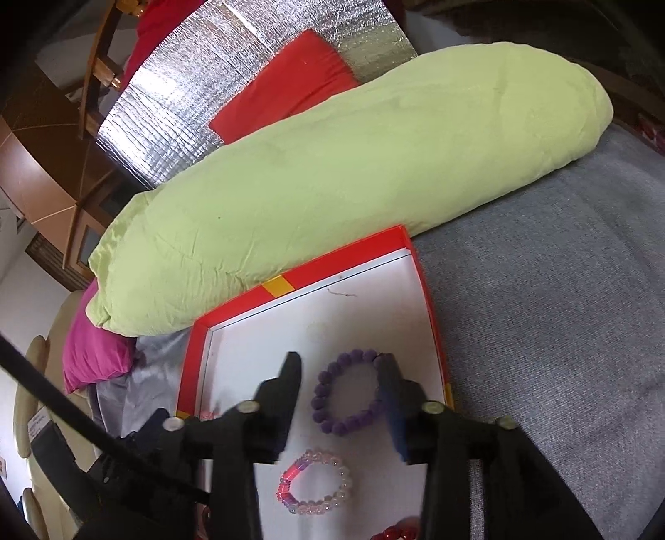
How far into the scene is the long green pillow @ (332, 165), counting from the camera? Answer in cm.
about 15.8 centimetres
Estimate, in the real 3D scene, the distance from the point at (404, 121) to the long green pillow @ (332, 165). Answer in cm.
about 5.9 centimetres
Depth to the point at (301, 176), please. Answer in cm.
about 16.6 centimetres
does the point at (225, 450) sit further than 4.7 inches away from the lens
no
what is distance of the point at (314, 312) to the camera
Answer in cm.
about 21.2 centimetres
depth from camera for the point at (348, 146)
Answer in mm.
about 153 millimetres
